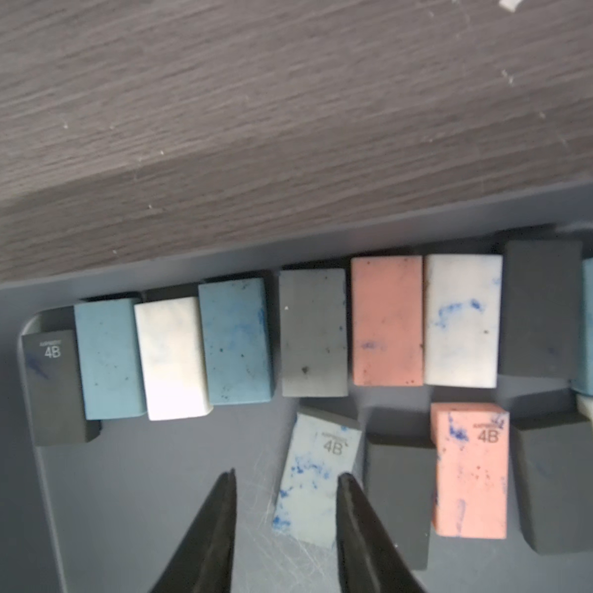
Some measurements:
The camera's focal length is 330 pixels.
Which edge should a side-to-side scan start from, left or right, if the dark grey eraser at (541, 307) is meant to come ahead of the pink eraser at (386, 278)?
Right.
Relative to the light-blue eraser at (109, 355), is steering to the right a move away from or toward it?
Away from.
To find the dark grey eraser at (541, 307) in the image after spotting the pink eraser at (386, 278), should I look left or right?
Right.
